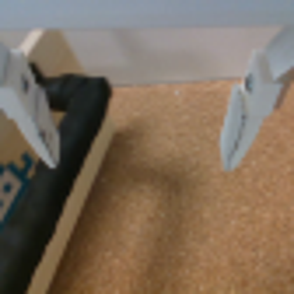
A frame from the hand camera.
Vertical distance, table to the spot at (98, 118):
0.149 m
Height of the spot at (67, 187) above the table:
0.148 m
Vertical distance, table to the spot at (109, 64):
0.039 m
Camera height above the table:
0.340 m
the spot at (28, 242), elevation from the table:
0.155 m
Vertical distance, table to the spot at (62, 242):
0.020 m
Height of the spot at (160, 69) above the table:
0.023 m
